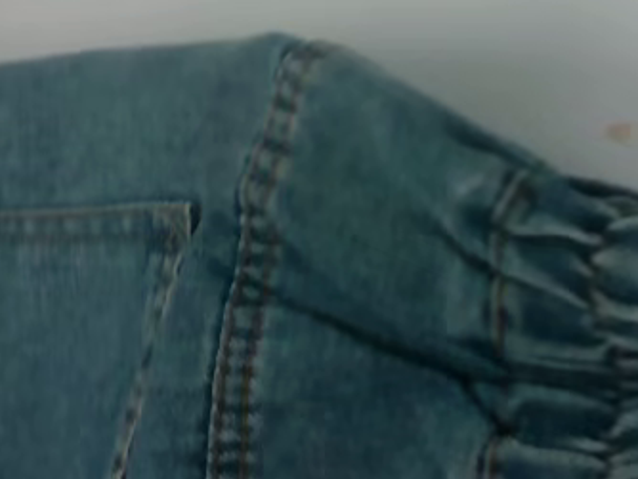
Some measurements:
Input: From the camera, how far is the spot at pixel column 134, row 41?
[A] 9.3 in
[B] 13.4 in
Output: B
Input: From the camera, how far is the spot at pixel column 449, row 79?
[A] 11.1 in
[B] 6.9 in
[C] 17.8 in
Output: A
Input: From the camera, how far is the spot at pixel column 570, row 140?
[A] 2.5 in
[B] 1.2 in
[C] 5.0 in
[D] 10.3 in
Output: D
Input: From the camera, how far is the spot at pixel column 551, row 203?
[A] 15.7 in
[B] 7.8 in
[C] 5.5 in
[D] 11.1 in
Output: B
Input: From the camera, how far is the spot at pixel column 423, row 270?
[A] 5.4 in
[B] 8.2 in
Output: B
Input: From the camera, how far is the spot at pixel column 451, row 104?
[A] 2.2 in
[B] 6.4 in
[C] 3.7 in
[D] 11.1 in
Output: D
